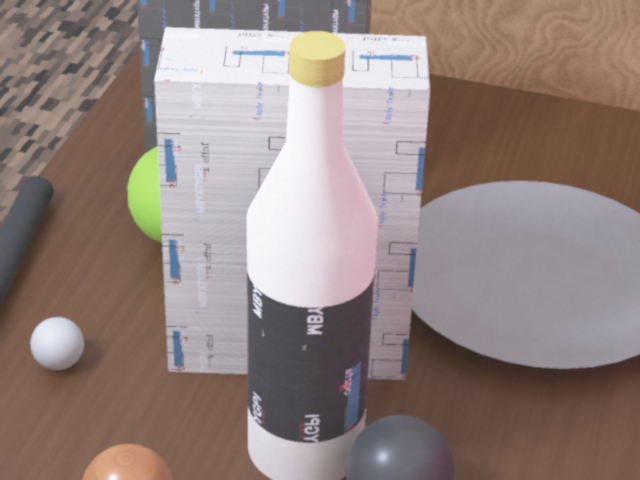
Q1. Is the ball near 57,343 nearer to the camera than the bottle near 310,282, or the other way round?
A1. the bottle

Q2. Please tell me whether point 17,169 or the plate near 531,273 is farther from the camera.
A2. point 17,169

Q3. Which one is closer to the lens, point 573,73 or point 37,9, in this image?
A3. point 573,73

